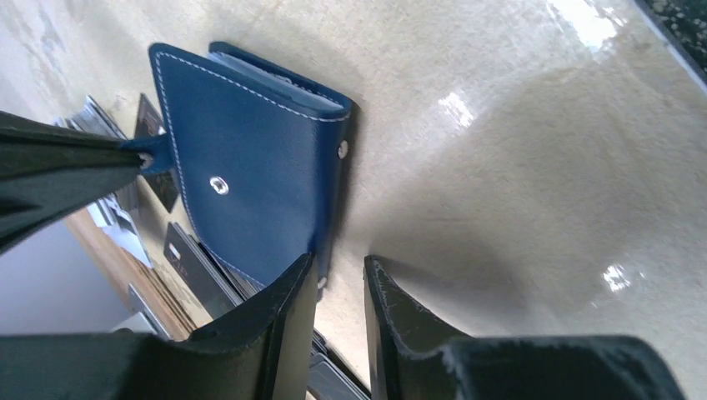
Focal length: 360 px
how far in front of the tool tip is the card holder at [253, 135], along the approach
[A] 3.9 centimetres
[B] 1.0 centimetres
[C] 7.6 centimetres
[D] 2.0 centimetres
[D] 2.0 centimetres

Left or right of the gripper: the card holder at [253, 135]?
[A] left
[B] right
[A] left

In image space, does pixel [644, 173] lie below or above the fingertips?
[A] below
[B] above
[B] above

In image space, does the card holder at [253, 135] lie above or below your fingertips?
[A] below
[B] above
[B] above

